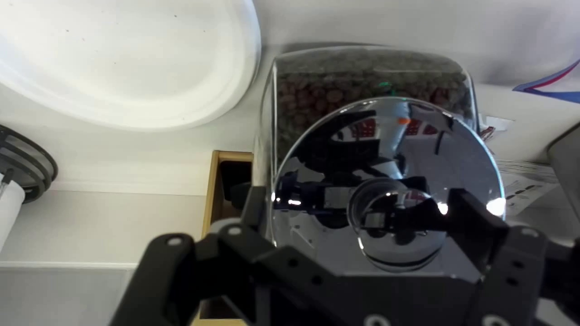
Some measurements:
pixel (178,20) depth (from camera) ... 24.7 centimetres
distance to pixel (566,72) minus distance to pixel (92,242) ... -20.0 centimetres
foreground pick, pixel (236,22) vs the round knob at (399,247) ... the round knob at (399,247)
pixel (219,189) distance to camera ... 40.2 centimetres
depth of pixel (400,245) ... 17.8 centimetres
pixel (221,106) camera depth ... 30.1 centimetres
